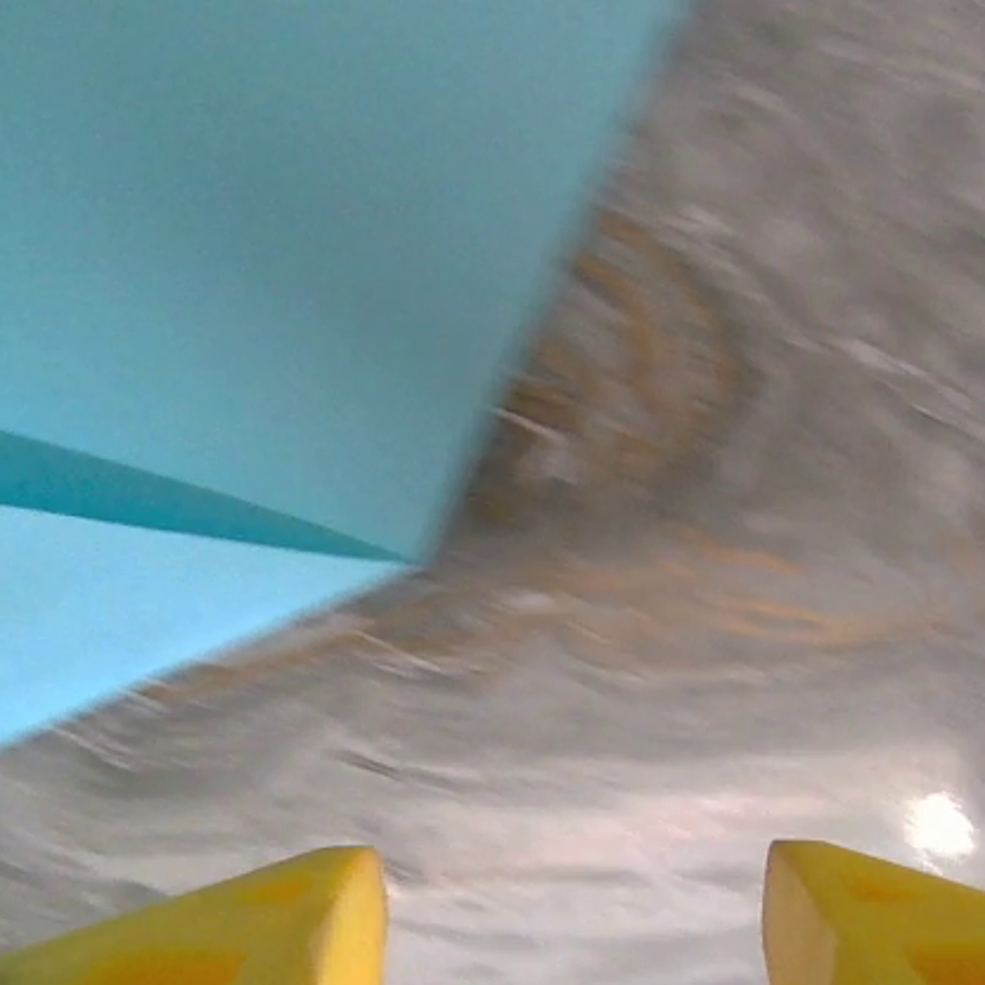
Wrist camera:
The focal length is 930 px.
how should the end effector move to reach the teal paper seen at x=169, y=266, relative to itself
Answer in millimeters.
left: 58mm / up: 51mm / forward: 68mm

